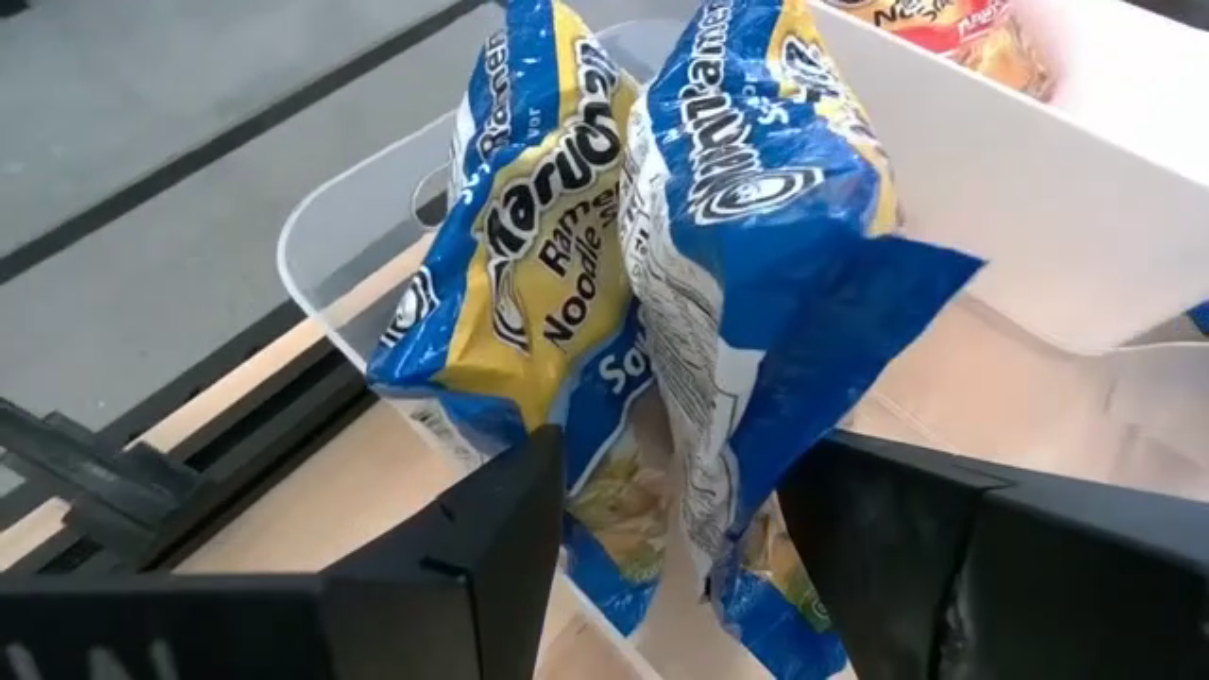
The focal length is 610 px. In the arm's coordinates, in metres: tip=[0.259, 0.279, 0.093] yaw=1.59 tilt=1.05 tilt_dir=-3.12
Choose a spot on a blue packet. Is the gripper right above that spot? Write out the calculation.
Blue packet: at (756, 282)
Where the gripper would land: (666, 452)
Offset right in the picture ≈ 0.007 m
Offset up in the picture ≈ -0.005 m, ignoring height (the point only appears above the landing spot because of the viewpoint)
Picture right, in the arm's axes = (cos(yaw), sin(yaw)) = (cos(1.59), sin(1.59)) = (-0.019, 1.000)
Picture up, in the arm's axes = (-sin(yaw), cos(yaw)) = (-1.000, -0.019)
Move = offset right × picture right + offset up × picture up = 0.007 × (-0.019, 1.000) + (-0.005) × (-1.000, -0.019) = (0.005, 0.007) m
Target = tip + move = (0.259, 0.279) + (0.005, 0.007) = (0.264, 0.286) m
Length of the move = √(0.005² + 0.007²) = 0.009 m
Lined up (within 0.02 m)? 0.009 < 0.02, so yes
